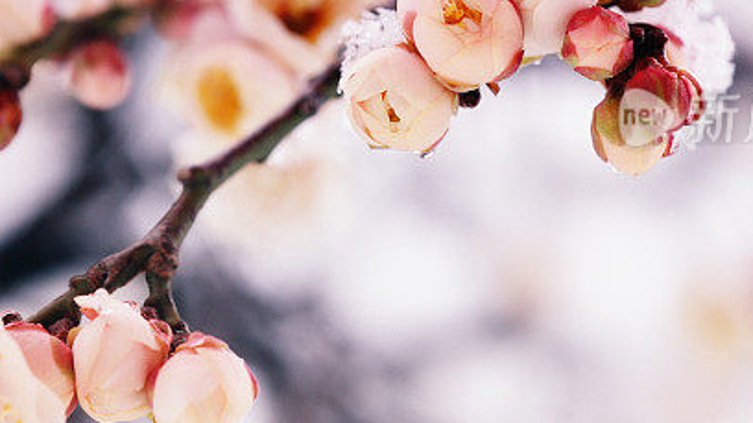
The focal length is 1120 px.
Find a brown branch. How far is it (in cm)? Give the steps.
Position in the image: (187, 211)
Opposite edges: (47, 326), (338, 67)
Apparent size = √((338 − 47)² + (326 − 67)²) = 390 px
True size ≈ 4.4 cm
Distance from the camera = focal length × true size ÷ apparent size = 1120 × 4.4 ÷ 390 = 12.6 cm
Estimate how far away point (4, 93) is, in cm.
15.4
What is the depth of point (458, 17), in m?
0.115
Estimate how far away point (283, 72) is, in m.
0.163
